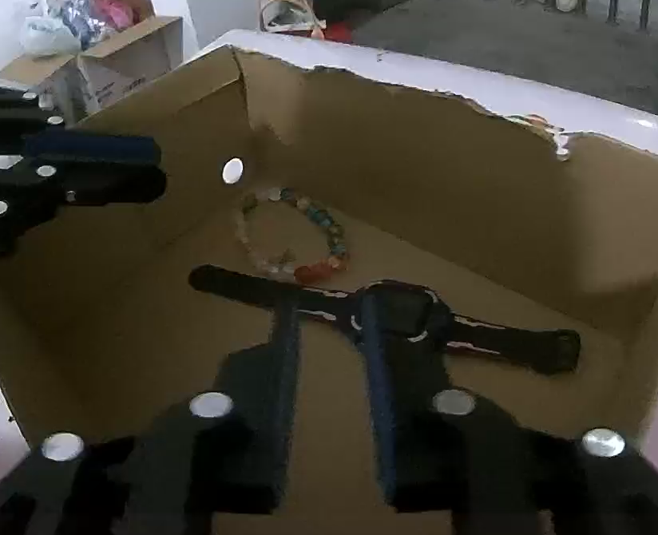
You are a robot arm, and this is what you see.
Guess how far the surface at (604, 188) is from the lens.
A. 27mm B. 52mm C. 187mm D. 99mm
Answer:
C. 187mm
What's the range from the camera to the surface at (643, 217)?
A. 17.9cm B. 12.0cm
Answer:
A. 17.9cm
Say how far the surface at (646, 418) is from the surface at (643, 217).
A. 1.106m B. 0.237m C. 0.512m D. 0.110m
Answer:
D. 0.110m
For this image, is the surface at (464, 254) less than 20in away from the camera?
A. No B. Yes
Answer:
B. Yes
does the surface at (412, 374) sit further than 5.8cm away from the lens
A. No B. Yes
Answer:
B. Yes
